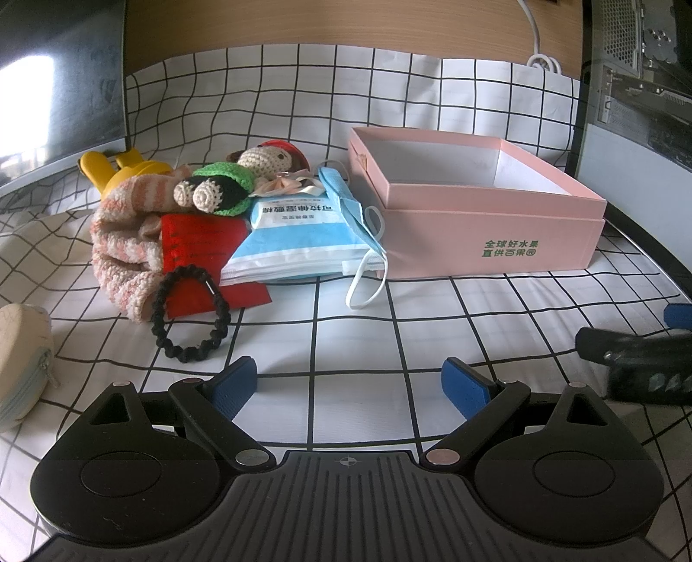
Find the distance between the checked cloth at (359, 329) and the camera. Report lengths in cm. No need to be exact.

19 cm

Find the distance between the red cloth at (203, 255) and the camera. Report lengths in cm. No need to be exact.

21 cm

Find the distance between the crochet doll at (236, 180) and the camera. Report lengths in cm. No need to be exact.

23 cm

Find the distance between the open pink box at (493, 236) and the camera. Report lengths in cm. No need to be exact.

21 cm

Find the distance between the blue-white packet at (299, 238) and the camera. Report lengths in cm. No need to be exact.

20 cm

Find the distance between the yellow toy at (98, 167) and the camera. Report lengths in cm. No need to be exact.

24 cm

